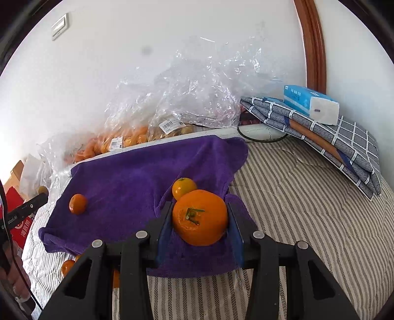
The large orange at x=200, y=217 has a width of 1.5 in.
